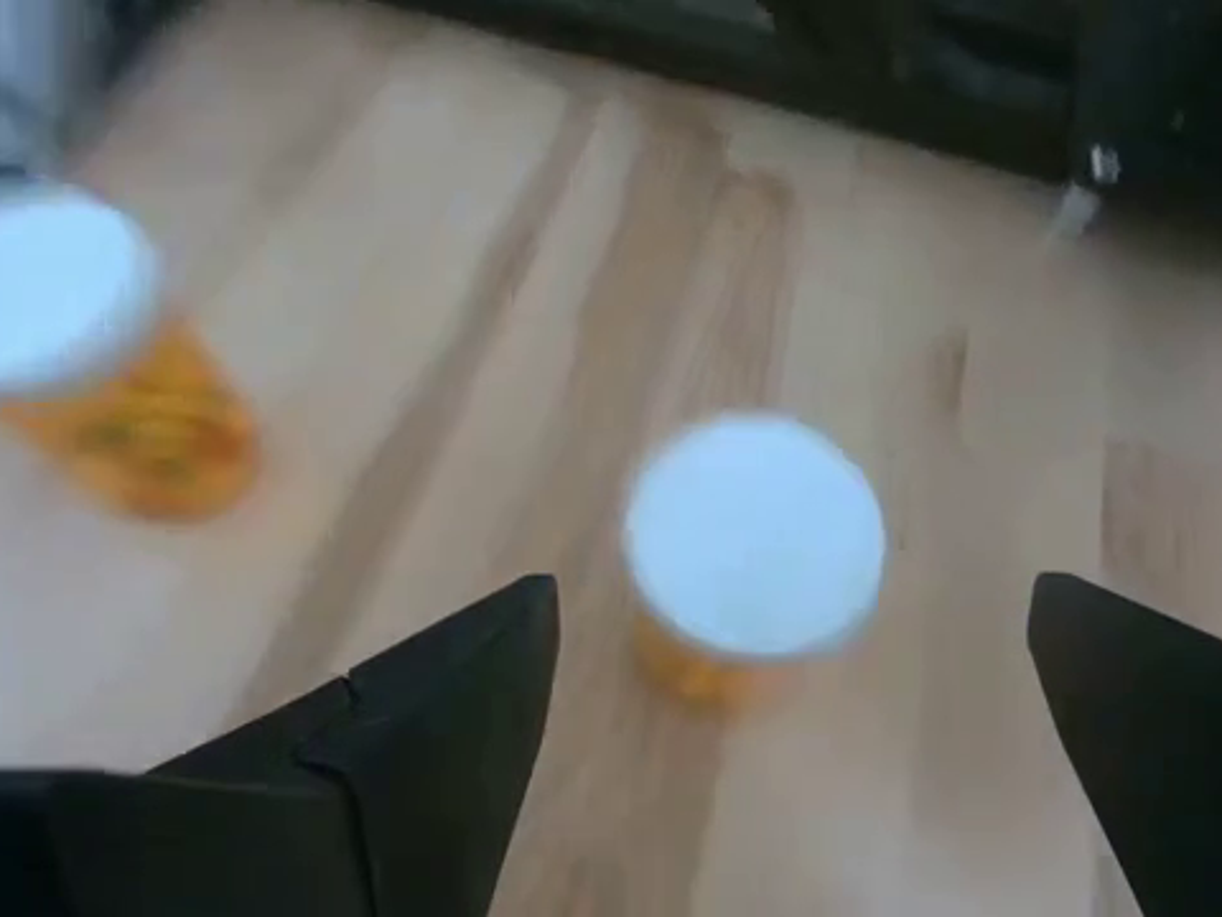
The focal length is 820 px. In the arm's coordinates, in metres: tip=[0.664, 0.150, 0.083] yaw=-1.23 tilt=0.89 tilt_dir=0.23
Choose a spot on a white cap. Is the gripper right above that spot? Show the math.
White cap: pixel (752, 518)
Going straight down, the gripper lands at: (765, 652)
Offset right in the picture: about -0.003 m
Offset up in the picture: about 0.022 m
Picture right, in the arm's axes = (cos(yaw), sin(yaw)) = (cos(-1.23), sin(-1.23)) = (0.334, -0.942)
Picture up, in the arm's axes = (-sin(yaw), cos(yaw)) = (0.942, 0.334)
Move = offset right * picture right + offset up * picture up = -0.003 * (0.334, -0.942) + 0.022 * (0.942, 0.334) = (0.020, 0.010) m
Goal = tip + move = (0.664, 0.150) + (0.020, 0.010) = (0.684, 0.160) m
Length of the move = sqrt(0.020^2 + 0.010^2) = 0.022 m
Lined up (within 0.02 m)? 0.022 >= 0.02, so no
